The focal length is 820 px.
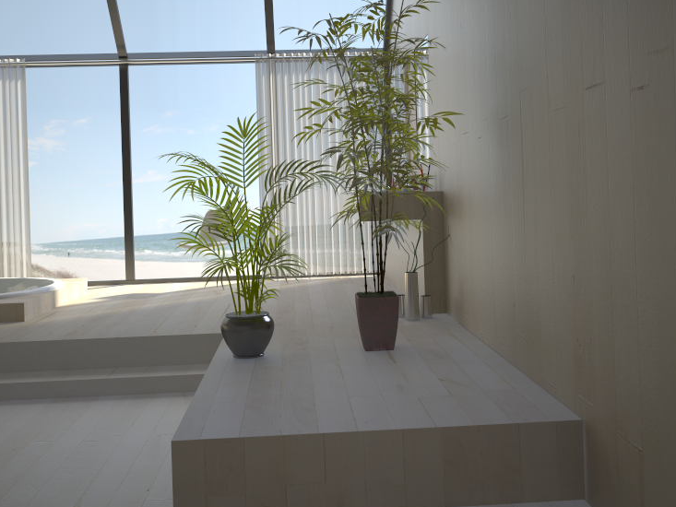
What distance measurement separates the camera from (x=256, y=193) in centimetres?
1788

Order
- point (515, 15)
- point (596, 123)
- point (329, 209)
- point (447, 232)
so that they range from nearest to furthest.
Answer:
point (596, 123) → point (515, 15) → point (447, 232) → point (329, 209)

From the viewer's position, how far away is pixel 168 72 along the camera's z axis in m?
17.5

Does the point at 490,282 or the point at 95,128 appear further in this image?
the point at 95,128

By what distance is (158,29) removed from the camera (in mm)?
17396

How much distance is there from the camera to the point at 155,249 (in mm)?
17693

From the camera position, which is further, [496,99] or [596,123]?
[496,99]

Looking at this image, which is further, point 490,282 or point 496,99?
point 490,282

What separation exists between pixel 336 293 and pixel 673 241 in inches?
177

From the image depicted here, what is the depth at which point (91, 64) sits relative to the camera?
7391 millimetres

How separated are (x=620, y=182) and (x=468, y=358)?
164 centimetres

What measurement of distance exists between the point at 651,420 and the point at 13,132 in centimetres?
660

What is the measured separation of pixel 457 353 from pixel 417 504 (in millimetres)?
1269

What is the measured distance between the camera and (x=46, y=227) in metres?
16.9

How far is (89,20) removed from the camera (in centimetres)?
1700

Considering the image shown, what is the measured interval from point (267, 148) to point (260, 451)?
5.16m

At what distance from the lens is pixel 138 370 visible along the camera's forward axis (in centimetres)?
464

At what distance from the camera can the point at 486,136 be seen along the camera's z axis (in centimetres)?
391

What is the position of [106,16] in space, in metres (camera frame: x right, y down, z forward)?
(-4.92, -5.05, 17.10)

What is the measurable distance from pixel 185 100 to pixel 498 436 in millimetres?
15852

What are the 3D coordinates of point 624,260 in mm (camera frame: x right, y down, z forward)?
(820, 19, 2329)

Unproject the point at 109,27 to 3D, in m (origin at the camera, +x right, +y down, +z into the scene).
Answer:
(-4.87, -4.82, 17.14)

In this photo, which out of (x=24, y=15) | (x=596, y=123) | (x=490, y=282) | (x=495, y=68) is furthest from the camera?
(x=24, y=15)
